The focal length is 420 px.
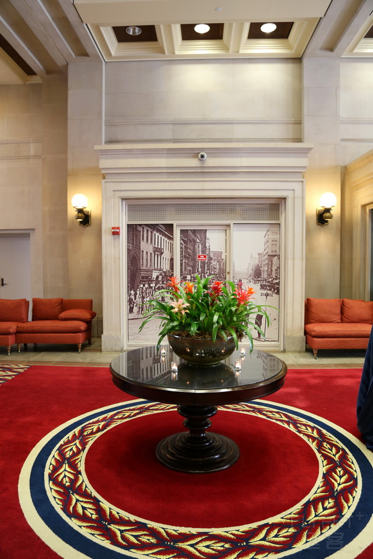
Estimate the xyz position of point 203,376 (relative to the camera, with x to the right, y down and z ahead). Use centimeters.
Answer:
(12, 70, 302)

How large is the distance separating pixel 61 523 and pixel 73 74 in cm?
728

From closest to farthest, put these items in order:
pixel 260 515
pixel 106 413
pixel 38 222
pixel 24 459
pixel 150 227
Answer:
pixel 260 515 → pixel 24 459 → pixel 106 413 → pixel 150 227 → pixel 38 222

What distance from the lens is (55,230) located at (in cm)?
817

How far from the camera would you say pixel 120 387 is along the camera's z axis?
2.99 metres

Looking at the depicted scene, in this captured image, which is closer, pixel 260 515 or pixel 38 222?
pixel 260 515

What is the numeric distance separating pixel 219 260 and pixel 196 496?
465cm

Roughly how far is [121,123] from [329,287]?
4719mm

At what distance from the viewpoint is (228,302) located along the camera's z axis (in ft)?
10.1

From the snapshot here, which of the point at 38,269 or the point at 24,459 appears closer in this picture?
the point at 24,459

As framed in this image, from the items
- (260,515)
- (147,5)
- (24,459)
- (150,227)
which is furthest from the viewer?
(150,227)

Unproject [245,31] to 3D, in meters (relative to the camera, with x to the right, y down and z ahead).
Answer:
(0.95, -4.02, 6.76)

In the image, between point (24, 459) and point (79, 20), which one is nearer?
point (24, 459)

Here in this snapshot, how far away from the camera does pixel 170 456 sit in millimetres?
3094

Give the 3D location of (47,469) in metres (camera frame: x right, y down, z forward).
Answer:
(-1.00, 1.36, 3.00)

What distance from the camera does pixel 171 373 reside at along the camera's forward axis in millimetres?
3068

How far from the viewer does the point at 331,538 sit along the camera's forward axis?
223 centimetres

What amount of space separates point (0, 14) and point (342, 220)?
21.1 ft

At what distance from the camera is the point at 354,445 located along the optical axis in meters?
3.37

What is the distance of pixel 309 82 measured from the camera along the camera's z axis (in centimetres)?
724

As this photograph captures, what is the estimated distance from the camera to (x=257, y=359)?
11.8 ft

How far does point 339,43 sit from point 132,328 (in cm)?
574

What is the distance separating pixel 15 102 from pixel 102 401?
22.1 feet
